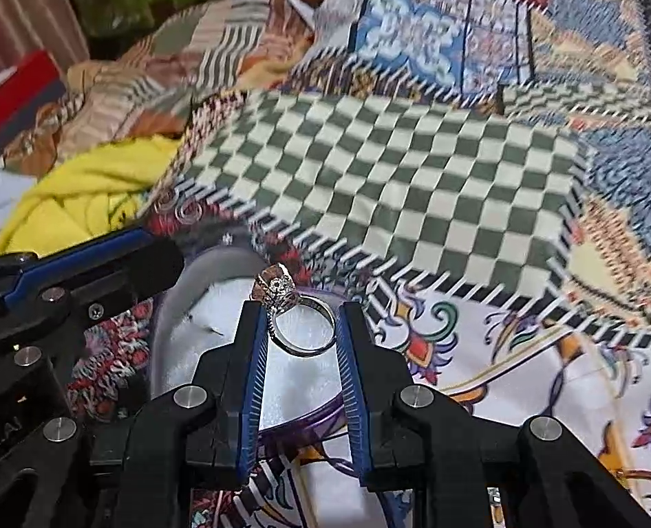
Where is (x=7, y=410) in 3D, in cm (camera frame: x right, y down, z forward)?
(-6.2, 3.2, 6.4)

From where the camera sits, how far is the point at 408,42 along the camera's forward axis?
40.7 centimetres

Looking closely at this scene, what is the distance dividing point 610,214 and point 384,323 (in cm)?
13.9

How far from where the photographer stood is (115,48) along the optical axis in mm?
1345

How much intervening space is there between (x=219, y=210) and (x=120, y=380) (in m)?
0.116

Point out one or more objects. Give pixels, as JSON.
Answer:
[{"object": "silver ring", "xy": [304, 323]}]

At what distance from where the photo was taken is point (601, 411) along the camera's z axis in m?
0.152

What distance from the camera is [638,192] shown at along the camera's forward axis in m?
0.198

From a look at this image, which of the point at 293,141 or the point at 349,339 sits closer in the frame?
the point at 349,339

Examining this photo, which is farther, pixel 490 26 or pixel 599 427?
pixel 490 26

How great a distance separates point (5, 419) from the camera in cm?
6.3

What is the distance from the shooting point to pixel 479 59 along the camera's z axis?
426 mm

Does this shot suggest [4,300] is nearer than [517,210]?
Yes

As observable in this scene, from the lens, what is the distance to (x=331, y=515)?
15.4cm

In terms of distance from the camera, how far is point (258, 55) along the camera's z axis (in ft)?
2.544

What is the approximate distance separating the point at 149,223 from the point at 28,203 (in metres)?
0.214

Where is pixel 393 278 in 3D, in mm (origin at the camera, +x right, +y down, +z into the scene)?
(36, 8, 223)

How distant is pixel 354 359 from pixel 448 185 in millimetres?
155
